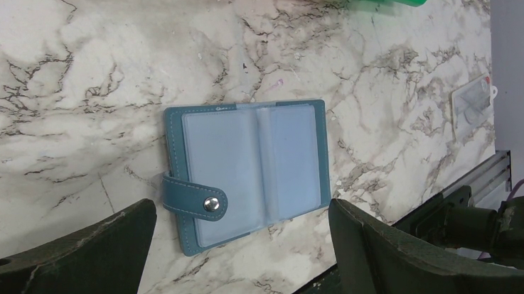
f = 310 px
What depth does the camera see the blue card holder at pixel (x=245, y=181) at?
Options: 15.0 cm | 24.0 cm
24.0 cm
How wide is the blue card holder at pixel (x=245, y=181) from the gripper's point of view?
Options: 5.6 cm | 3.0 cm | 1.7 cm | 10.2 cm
10.2 cm
